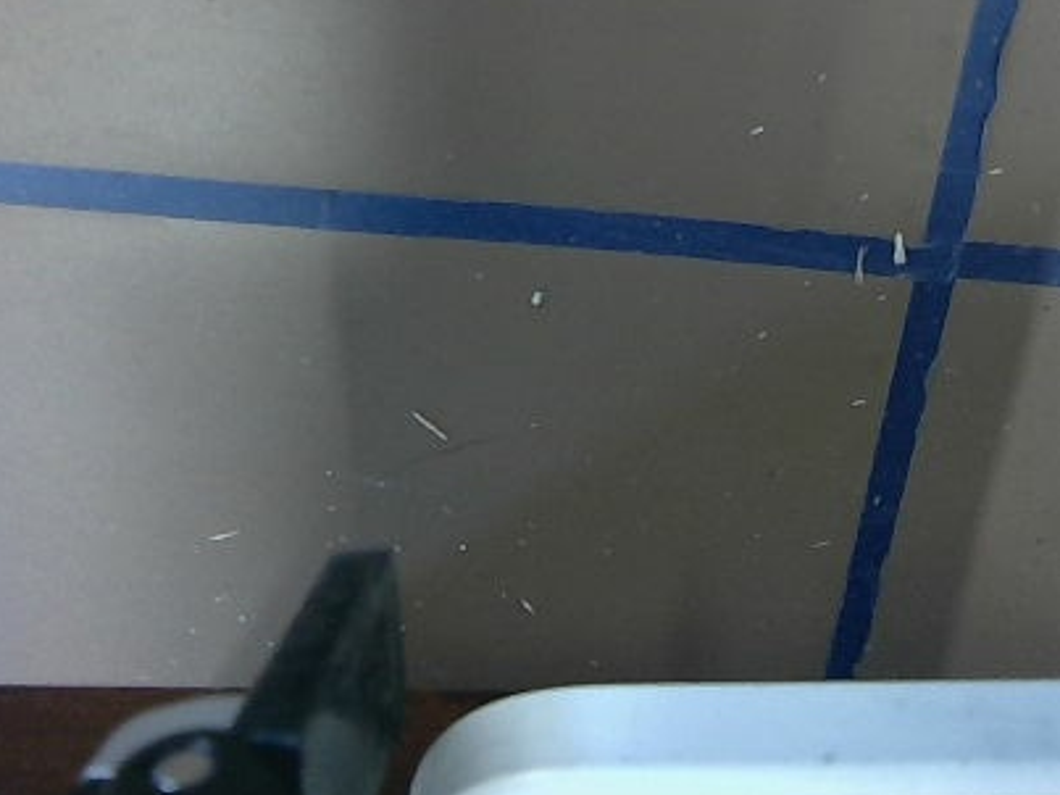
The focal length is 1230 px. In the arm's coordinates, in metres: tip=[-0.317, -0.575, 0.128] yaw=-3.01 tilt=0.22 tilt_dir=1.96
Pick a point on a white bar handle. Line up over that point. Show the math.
White bar handle: pixel (921, 712)
Spot straight below the gripper: (707, 194)
Error right in the image: about 0.027 m
Error up in the image: about -0.046 m
Image right, in the arm's axes = (cos(yaw), sin(yaw)) = (cos(-3.01), sin(-3.01)) = (-0.991, -0.131)
Image up, in the arm's axes = (-sin(yaw), cos(yaw)) = (0.131, -0.991)
Move = error right * image right + error up * image up = 0.027 * (-0.991, -0.131) + (-0.046) * (0.131, -0.991) = (-0.033, 0.042) m
Goal = tip + move = (-0.317, -0.575) + (-0.033, 0.042) = (-0.350, -0.533) m
Distance to move = sqrt((-0.033)^2 + 0.042^2) = 0.053 m
Already lined up (within 0.02 m)? 0.053 >= 0.02, so no
